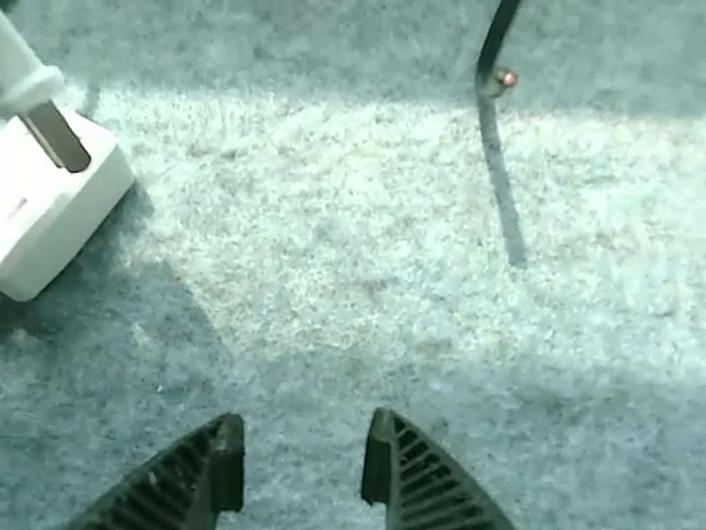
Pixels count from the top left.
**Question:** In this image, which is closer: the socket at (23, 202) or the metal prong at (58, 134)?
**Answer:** The metal prong

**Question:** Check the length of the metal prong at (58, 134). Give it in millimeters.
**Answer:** 17 mm

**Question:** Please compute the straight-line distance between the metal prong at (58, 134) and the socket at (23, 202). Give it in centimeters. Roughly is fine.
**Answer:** 3 cm

